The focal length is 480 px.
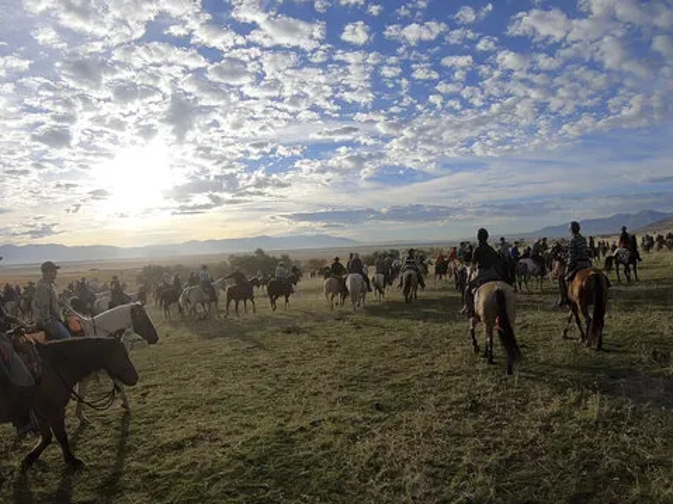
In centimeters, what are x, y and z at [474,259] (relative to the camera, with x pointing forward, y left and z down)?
(1129, -316, 17)

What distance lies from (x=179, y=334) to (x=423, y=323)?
1044 centimetres

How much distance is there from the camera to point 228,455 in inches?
283

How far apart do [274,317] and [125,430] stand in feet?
46.0

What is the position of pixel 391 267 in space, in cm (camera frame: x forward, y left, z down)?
(3035, -340, 99)

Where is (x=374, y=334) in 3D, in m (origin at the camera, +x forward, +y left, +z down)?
(15.94, -1.23, 2.74)

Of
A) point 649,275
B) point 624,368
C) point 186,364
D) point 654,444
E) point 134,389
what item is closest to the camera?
point 654,444

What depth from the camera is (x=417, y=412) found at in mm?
8231

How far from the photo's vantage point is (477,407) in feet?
27.1

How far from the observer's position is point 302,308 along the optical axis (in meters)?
25.5

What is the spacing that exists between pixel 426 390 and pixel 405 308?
12243mm

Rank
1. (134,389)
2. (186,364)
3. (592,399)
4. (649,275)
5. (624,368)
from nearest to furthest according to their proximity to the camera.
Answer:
(592,399) < (624,368) < (134,389) < (186,364) < (649,275)

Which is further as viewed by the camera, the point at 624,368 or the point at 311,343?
the point at 311,343

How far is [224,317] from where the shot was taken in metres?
24.5

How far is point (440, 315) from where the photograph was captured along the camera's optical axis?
18708 millimetres

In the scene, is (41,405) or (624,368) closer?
(41,405)

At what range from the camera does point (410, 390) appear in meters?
9.55

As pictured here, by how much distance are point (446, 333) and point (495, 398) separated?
630cm

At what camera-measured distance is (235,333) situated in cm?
1926

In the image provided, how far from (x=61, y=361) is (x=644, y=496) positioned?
26.5 feet

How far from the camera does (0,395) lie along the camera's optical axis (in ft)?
22.4

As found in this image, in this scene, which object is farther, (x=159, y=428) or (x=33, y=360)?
(x=159, y=428)

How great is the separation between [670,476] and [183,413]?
789 cm
